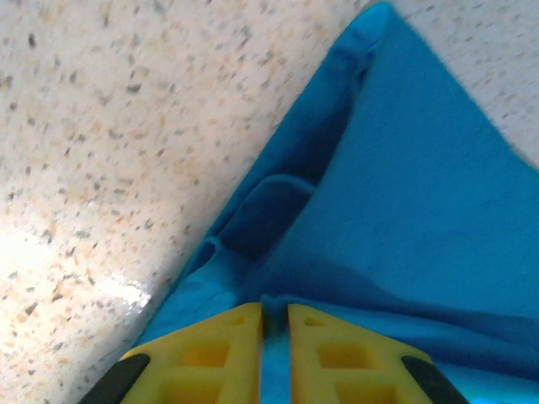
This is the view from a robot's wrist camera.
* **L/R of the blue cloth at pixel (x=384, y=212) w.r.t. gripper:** right
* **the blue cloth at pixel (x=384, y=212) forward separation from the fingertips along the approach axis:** 0.060 m
